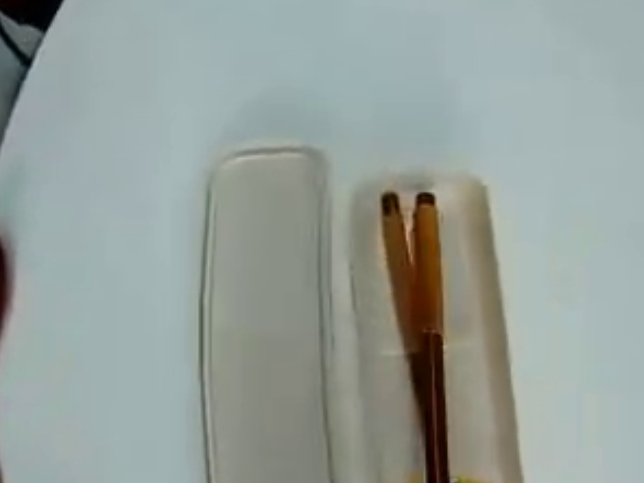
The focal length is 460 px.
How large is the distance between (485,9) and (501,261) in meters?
0.149

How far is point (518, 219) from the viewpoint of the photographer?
7.25 inches

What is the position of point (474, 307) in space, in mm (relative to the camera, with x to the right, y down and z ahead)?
(57, 25, 167)

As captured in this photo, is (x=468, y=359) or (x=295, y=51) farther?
(x=295, y=51)

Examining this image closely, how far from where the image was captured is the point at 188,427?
17.4 centimetres

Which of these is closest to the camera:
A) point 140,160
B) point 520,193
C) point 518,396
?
point 518,396

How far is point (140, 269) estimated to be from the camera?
0.199m

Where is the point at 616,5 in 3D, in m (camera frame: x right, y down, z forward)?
(0.176, -0.158, 0.223)

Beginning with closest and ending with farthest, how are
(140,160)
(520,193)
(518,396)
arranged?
1. (518,396)
2. (520,193)
3. (140,160)

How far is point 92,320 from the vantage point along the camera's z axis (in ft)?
0.640

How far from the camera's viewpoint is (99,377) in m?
0.186

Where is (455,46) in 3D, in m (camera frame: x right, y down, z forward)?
(0.064, -0.103, 0.219)

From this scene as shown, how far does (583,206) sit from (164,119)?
0.208m

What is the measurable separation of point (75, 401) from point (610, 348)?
23.9 cm

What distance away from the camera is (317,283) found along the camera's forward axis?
186mm

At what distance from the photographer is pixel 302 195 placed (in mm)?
199

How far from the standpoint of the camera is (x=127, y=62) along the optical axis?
0.803 ft

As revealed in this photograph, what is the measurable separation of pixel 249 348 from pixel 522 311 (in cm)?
11.1

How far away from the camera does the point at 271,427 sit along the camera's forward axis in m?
0.170

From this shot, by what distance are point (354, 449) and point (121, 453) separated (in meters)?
0.104

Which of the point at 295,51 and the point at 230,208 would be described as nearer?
the point at 230,208

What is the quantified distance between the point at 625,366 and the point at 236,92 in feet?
0.728
